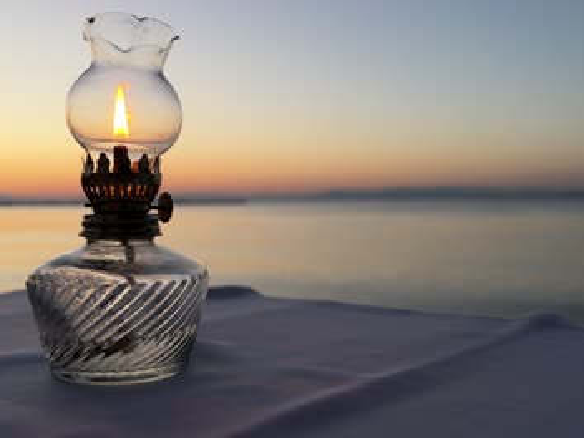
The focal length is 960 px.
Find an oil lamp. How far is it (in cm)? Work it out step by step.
Location: (120, 253)
Edge pixels: (113, 382), (126, 14)
Size in the image = √((126 − 113)² + (382 − 14)²) = 368 px
Real size ≈ 18.7 cm
Depth = focal length × real size ÷ size in the image = 960 × 18.7 ÷ 368 = 48.8 cm
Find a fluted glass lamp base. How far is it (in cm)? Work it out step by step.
Location: (118, 312)
Edge pixels: (35, 319), (204, 301)
Size in the image = √((204 − 35)² + (319 − 301)²) = 170 px
Real size ≈ 8.4 cm
Depth = focal length × real size ÷ size in the image = 960 × 8.4 ÷ 170 = 47.4 cm
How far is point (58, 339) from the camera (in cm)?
48.0
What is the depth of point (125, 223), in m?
0.49
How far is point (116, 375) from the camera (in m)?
0.47
